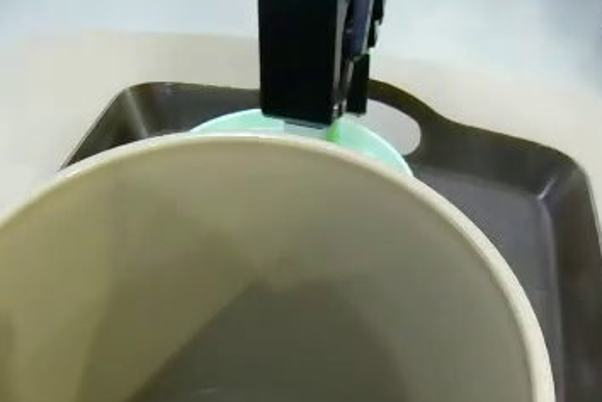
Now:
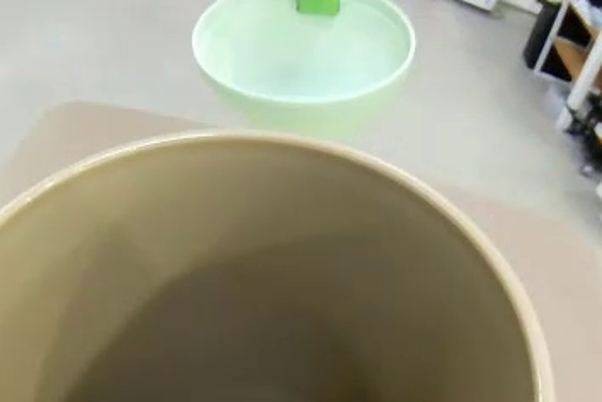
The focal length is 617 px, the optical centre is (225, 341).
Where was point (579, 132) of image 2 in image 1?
out of view
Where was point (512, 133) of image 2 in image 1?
out of view
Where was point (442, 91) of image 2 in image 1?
[525, 64]
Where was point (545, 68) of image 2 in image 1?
out of view
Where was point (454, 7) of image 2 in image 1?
out of view
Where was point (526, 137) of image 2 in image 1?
out of view
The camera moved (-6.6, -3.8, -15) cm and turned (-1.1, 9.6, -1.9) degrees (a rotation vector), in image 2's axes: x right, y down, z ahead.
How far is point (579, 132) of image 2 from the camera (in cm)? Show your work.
Match in image 1: out of view, so can't triangulate
Depth by eye ≈ 235.8 cm
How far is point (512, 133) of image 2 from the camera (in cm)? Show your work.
Match in image 1: out of view, so can't triangulate
Depth by eye ≈ 228.8 cm
